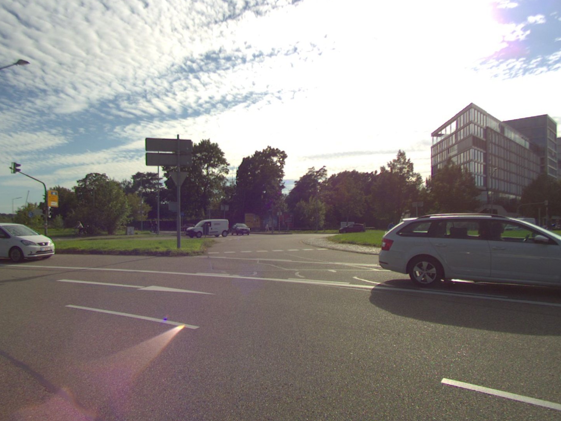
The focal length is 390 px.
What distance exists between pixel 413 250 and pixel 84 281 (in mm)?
7883

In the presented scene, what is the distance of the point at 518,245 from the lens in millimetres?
7485

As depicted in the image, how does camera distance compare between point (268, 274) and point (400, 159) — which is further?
point (400, 159)

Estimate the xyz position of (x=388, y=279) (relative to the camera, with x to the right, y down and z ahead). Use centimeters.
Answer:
(228, 143, 852)

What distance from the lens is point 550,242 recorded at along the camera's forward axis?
7435 mm

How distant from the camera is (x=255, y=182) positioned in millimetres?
73787

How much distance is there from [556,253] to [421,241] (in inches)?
86.3

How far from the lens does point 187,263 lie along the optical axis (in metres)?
13.4

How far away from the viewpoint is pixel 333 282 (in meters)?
9.04

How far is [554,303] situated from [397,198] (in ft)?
194

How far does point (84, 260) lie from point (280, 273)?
8763 mm

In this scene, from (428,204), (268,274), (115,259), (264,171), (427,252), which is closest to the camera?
(427,252)

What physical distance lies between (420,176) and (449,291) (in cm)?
6343

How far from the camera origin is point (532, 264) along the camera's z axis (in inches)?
288

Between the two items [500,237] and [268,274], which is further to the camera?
[268,274]

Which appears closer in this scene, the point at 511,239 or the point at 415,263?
the point at 511,239

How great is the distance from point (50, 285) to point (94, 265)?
4.17 metres

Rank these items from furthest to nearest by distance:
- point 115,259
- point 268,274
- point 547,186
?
point 547,186, point 115,259, point 268,274

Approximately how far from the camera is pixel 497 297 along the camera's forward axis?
7403mm

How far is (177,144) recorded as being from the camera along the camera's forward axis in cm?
1692

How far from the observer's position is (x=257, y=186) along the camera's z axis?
231 ft

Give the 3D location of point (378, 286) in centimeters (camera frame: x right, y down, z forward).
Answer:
(208, 158, 857)

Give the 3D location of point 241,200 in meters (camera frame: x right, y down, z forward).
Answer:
(-7.33, -1.80, 71.66)
